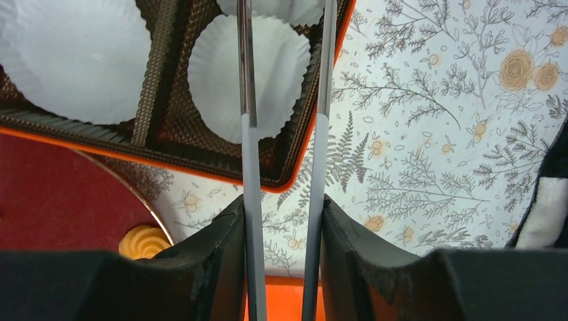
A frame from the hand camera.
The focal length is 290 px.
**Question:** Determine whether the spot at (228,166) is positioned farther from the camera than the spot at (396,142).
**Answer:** No.

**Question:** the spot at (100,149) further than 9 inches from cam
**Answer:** No.

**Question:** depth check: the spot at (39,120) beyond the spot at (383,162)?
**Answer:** No.

